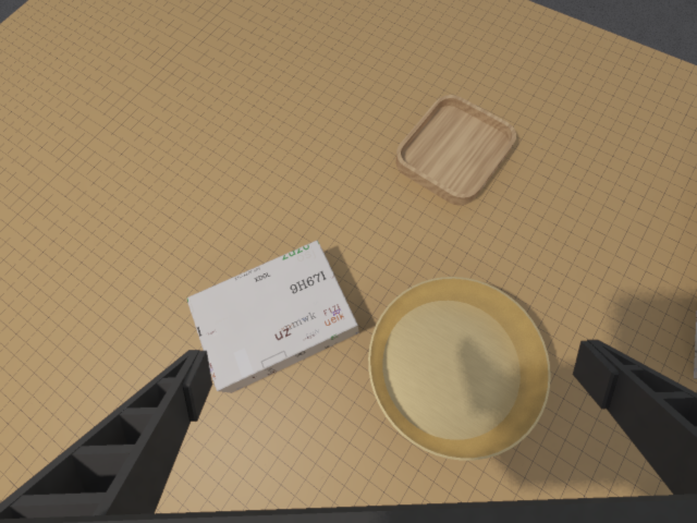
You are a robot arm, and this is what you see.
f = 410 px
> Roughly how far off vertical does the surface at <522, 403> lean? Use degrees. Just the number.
29
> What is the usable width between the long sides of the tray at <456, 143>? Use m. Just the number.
0.08
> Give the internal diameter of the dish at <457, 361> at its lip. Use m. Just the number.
0.13
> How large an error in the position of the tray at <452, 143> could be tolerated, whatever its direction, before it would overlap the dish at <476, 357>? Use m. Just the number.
0.09
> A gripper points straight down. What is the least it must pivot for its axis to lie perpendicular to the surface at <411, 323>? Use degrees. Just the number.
0
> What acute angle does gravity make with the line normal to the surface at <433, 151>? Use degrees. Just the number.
0
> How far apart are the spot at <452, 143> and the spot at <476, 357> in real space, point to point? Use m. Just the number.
0.21
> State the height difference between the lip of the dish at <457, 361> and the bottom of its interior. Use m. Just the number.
0.03
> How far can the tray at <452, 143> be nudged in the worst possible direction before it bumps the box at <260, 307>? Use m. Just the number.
0.11
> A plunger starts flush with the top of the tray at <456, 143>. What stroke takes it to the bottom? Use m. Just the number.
0.01
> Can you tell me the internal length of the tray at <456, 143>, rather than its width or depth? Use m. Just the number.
0.09
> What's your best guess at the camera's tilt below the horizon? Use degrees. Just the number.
70
